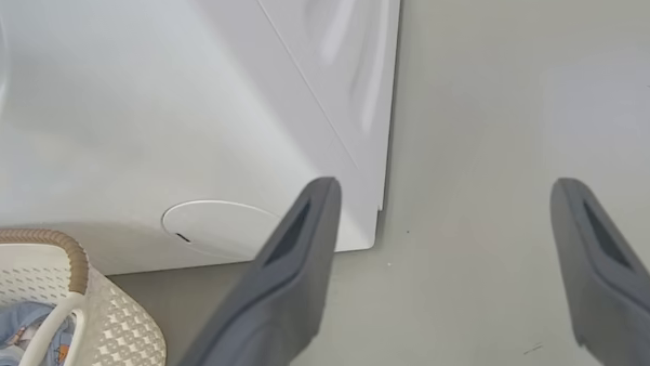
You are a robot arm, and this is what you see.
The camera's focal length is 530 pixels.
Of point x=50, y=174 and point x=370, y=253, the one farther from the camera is point x=370, y=253.
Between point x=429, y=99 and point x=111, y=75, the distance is 33.0 centimetres.
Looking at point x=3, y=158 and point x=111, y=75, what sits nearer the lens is point x=111, y=75.
